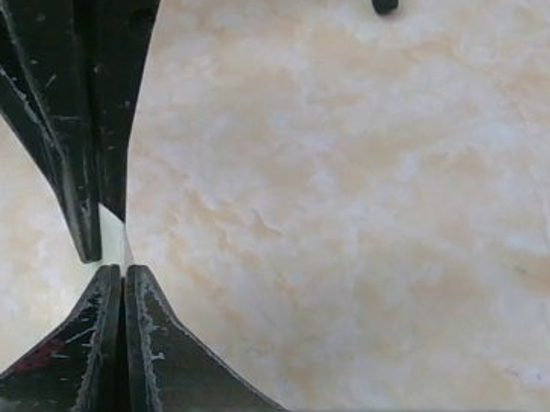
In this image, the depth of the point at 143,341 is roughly 10 centimetres.
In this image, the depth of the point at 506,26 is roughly 54 centimetres.
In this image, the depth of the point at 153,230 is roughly 45 centimetres.
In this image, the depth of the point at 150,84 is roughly 52 centimetres.
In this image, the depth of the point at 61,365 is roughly 9 centimetres.
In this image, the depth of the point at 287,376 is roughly 40 centimetres.
